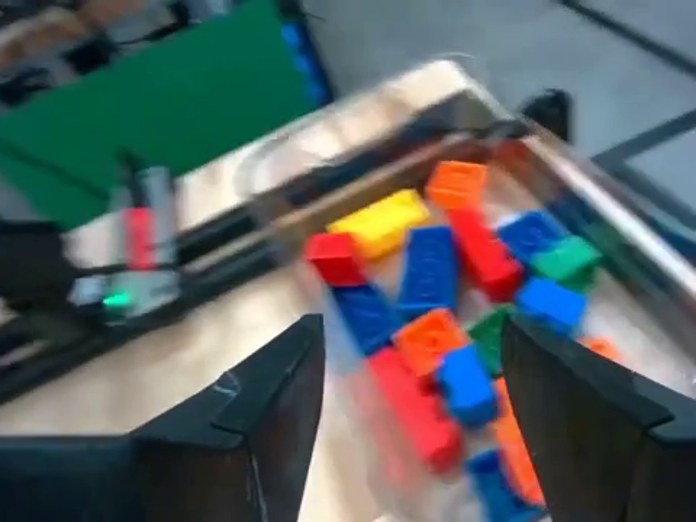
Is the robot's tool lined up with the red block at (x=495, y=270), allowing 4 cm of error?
No
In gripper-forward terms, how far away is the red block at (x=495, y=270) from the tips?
16.8 cm
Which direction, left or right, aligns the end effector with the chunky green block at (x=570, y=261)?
Right
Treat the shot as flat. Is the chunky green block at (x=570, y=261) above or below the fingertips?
Above
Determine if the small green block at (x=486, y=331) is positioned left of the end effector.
No
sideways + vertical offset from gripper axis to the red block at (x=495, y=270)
Right 5.9 cm, then down 5.1 cm
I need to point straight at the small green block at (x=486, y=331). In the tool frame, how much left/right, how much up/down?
Right 5.0 cm, then down 7.6 cm
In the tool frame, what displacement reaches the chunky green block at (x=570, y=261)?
Right 10.0 cm, then down 4.2 cm, then forward 15.8 cm
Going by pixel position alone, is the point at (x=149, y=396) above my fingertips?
No
